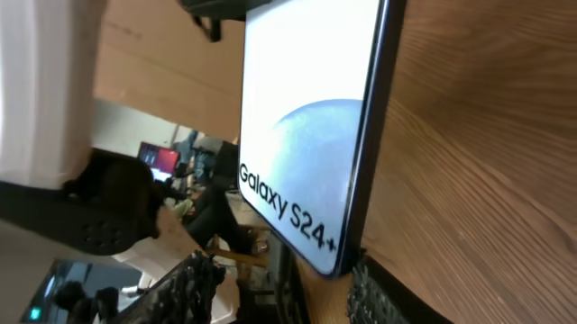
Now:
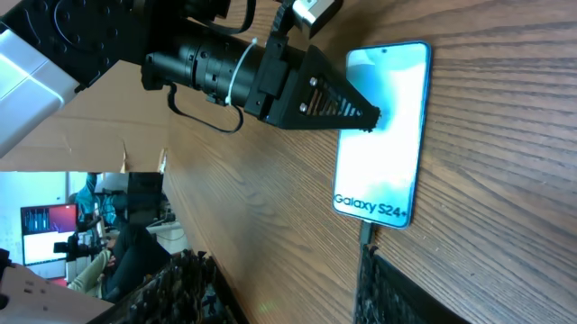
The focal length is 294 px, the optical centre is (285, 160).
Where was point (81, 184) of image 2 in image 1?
[184, 136]
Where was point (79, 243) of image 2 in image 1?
[172, 186]
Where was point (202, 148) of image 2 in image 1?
hidden
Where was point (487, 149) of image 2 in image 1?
out of view
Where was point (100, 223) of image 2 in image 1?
[191, 175]
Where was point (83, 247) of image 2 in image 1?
[173, 190]
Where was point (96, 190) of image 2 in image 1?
[194, 145]
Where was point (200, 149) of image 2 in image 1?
hidden
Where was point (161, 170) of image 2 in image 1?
hidden
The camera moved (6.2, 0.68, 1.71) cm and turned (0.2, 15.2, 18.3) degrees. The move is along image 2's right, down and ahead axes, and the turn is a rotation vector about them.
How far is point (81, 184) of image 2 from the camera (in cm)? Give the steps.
Match in image 1: (184, 136)
Lens distortion: small
Without the rotation = (184, 136) rotated by (-0.2, -15.2, -18.3) degrees = (84, 185)
Parallax in x = 84 - 81 = 3 px, too small to triangulate
Depth by eye ≈ 344.6 cm
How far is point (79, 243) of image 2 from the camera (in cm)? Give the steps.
Match in image 1: (172, 186)
Lens distortion: small
Without the rotation = (172, 186) rotated by (-0.2, -15.2, -18.3) degrees = (88, 244)
Parallax in x = 88 - 79 = 9 px, too small to triangulate
Depth by eye ≈ 232.4 cm
